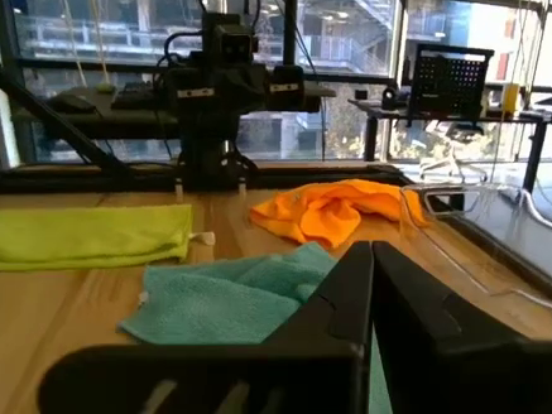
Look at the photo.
On which side, left or right, of the fingers is the teal towel at pixel [215, 304]?
Answer:
The teal towel at pixel [215, 304]? left.
Please estimate how far the teal towel at pixel [215, 304] lies ahead of the gripper tips along its pointing axis.
Answer:
That'd be 238 mm.
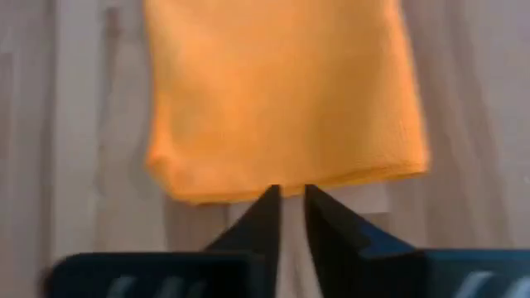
Please estimate how far the orange towel at pixel [287, 104] lies ahead of the gripper tips along its pointing axis.
Answer:
That'd be 60 mm.
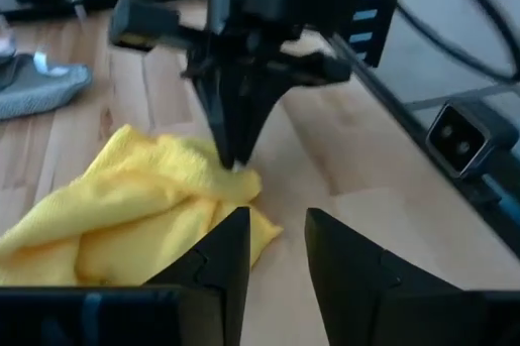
Please estimate how far the yellow towel at pixel [113, 226] lies ahead of the gripper tips along its pointing axis.
Answer:
That'd be 87 mm.
